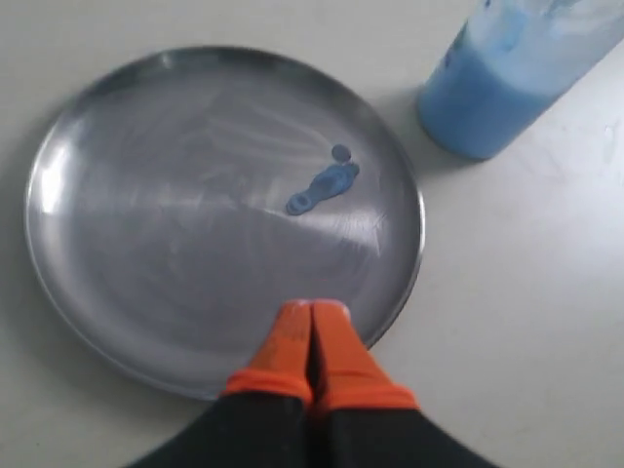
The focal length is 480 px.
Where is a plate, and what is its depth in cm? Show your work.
Location: (196, 205)
Edge pixels: (37, 274), (405, 153)
Apparent size = sqrt((405 - 37)^2 + (274 - 153)^2) = 387 px
Actual size ≈ 25.8 cm
Distance from the camera = focal length * actual size / apparent size = 480 * 25.8 / 387 = 32.0 cm
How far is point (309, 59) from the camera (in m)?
0.408
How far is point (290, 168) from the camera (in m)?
0.357
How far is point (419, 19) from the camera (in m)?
0.456
